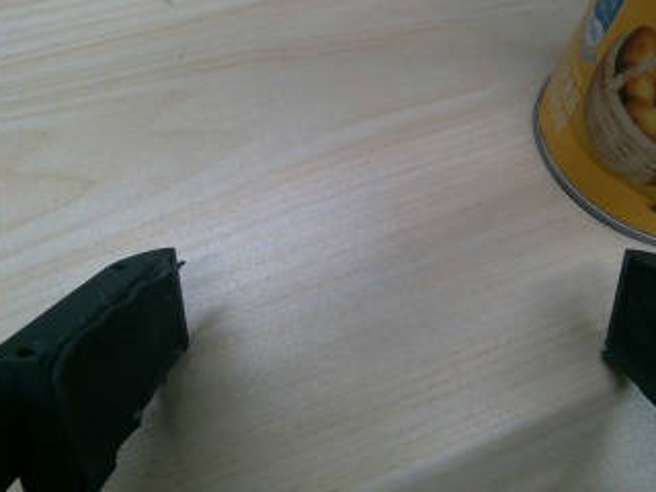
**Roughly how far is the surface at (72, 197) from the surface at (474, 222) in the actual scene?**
My estimate is 106 mm.

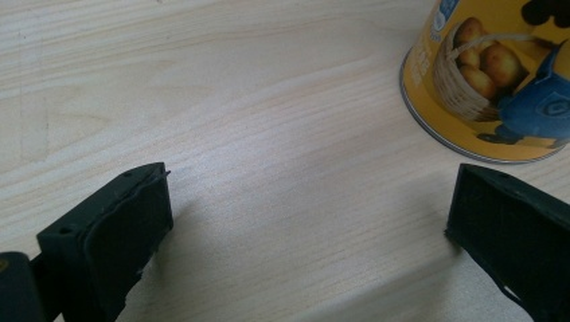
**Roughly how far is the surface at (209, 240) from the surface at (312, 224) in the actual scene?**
My estimate is 36 mm.

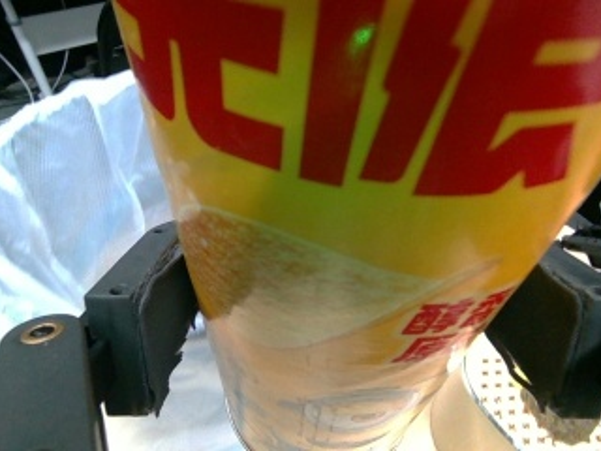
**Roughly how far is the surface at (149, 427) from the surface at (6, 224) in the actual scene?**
My estimate is 251 mm.

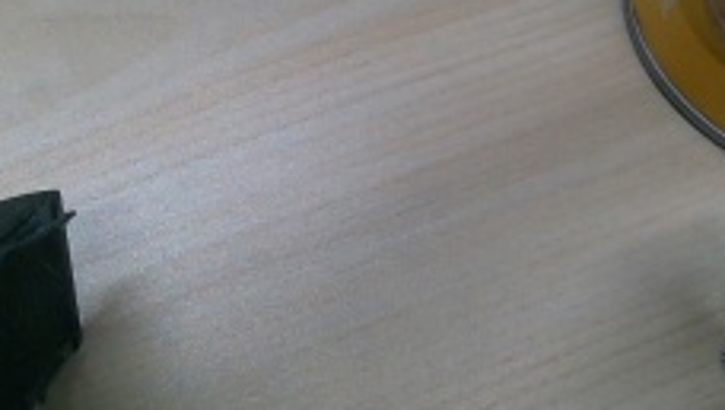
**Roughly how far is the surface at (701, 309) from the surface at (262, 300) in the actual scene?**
My estimate is 66 mm.

